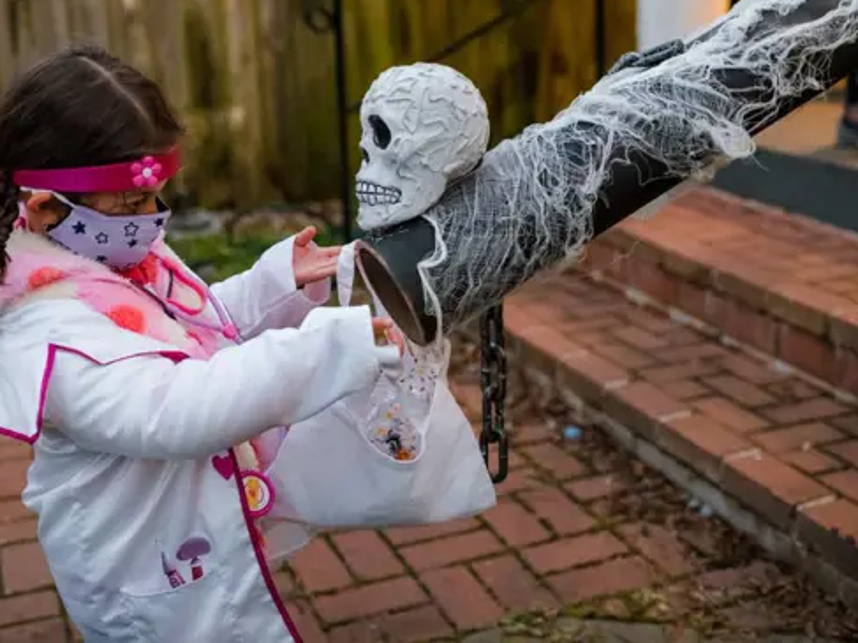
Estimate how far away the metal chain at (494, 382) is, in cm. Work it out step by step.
Edge pixels: (494, 306), (494, 483)
Real size: about 22.5 cm
Apparent size = 483 - 306 = 177 px
Focal length: about 1130 px
Distance = focal length * real size / apparent size = 1130 * 22.5 / 177 = 143.6 cm
